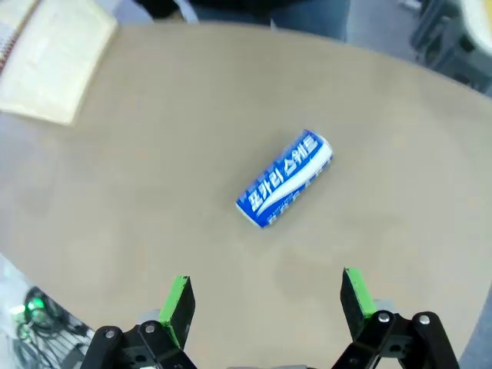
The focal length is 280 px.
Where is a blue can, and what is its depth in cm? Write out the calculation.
Pixel: (277, 187)
Edges: (248, 218), (324, 139)
Apparent span = sqrt((324 - 248)**2 + (218 - 139)**2) = 110 px
Real span ~ 13.2 cm
Depth = focal length * real span / apparent span = 280 * 13.2 / 110 = 33.6 cm
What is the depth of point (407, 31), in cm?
118.9
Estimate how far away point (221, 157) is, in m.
0.397
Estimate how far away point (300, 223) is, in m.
0.363
